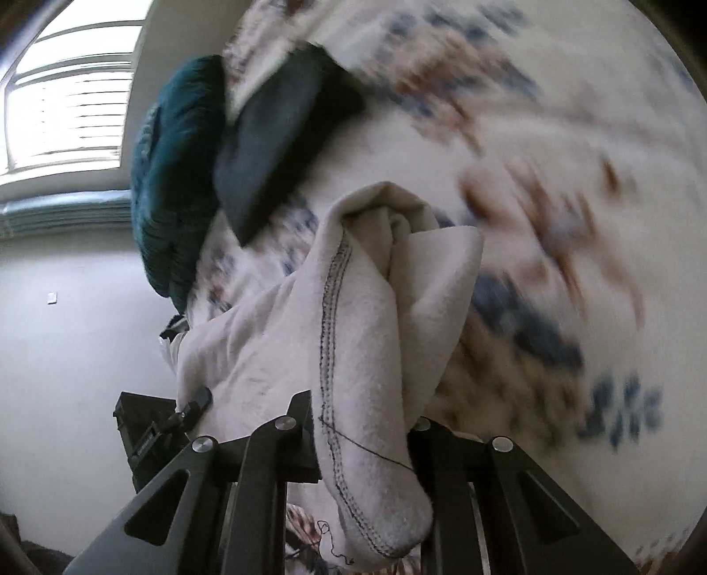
Q: what is distance of the dark cloth at x=278, y=146 to the camera
In centimeters, please.
A: ~33.0 cm
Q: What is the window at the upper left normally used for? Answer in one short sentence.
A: It lets daylight into the room.
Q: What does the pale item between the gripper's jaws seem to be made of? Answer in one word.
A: Fabric
Q: Could you work out the distance between the point at x=362, y=335 and the dark cloth at x=278, y=146, in centimeters?
A: ~35.5 cm
Q: Depth comparison between the point at x=128, y=358 and the point at x=362, y=335: which is farther?
A: the point at x=128, y=358
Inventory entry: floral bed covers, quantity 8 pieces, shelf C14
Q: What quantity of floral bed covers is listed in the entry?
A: 8 pieces
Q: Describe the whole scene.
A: A black gripper holds a bunched, pale cloth with a stitched seam above a surface covered in a floral pattern. A puffy teal item and a dark, flat-sided item lie further back. Beyond them are a pale wall and a bright window, and the view appears tilted.
